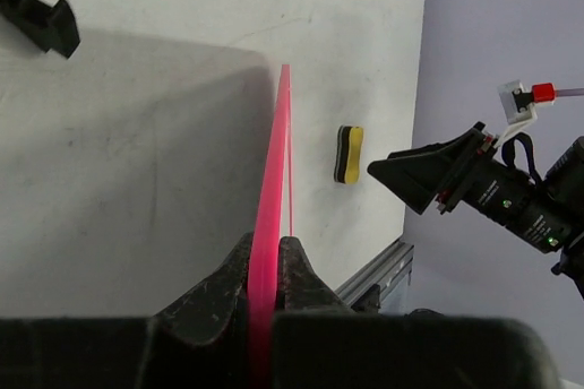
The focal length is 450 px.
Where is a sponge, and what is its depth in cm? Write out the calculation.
Location: (350, 137)
Opposite edges: (345, 183), (351, 127)
Size in pixels = √((351 - 345)² + (183 - 127)²) = 56 px
Real size ≈ 6.9 cm
Distance from the camera = focal length × real size / size in pixels = 450 × 6.9 / 56 = 55.4 cm
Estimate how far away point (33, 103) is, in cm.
23.0
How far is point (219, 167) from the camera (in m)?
0.365
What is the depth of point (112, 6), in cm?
25.9
